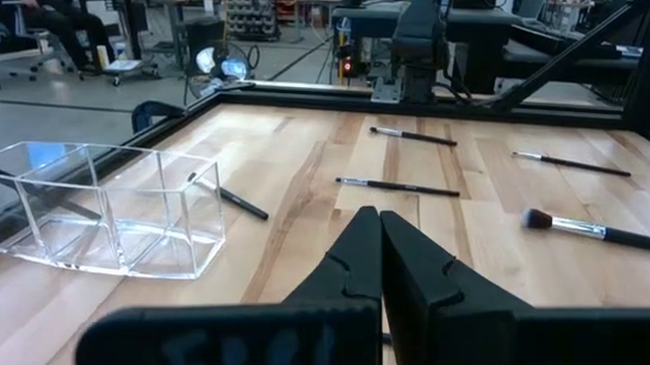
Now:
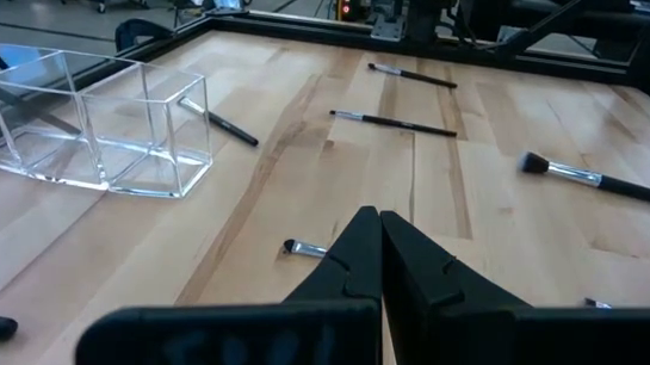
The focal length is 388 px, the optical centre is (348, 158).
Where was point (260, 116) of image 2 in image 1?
[269, 188]
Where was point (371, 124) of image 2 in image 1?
[376, 189]
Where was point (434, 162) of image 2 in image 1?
[439, 224]
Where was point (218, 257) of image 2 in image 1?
hidden
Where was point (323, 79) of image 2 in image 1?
[328, 145]
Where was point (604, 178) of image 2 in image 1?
[608, 230]
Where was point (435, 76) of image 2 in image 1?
[436, 135]
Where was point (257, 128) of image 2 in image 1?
[266, 201]
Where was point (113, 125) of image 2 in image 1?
[131, 207]
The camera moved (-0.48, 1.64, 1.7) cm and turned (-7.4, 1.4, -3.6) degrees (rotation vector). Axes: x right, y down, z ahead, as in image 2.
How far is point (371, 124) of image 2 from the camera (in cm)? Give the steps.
Match in image 1: (376, 189)
Lens distortion: small
Corrected for the turn = (376, 189) rotated by (7.4, -1.4, 3.6) degrees = (366, 140)
Disparity in y = 140 - 124 = 16 px
Pixels from centre = 140 - 158 = -18 px
Depth = (focal length × move down - pixels from centre × move ahead) / disparity = (388 × 1.64 - (-18) × 1.7) / 16 = (636.32 - (-30.6)) / 16 = 666.92 / 16 = 41.7 cm
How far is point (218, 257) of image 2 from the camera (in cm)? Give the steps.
Match in image 1: hidden, so can't triangulate
Depth by eye ≈ 24.3 cm
